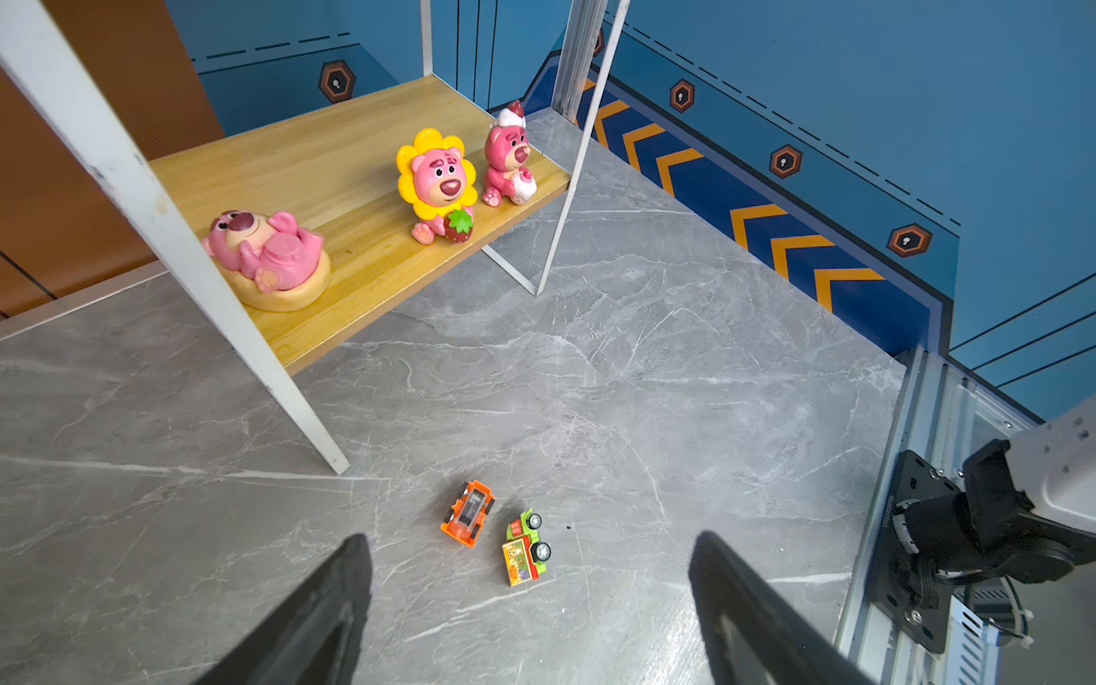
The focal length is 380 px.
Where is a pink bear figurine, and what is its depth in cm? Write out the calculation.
Location: (511, 181)
Endpoints: (486, 155), (529, 151)
Span in pixels = sqrt((529 - 486)**2 + (155 - 151)**2) = 43 px
True span ~ 3.3 cm
Depth = focal length * true span / span in pixels = 380 * 3.3 / 43 = 29.2 cm
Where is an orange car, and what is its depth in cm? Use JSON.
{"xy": [462, 524], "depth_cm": 31.3}
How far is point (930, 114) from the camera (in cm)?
47.3
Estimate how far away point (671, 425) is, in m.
0.433
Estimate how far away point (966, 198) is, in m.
0.487
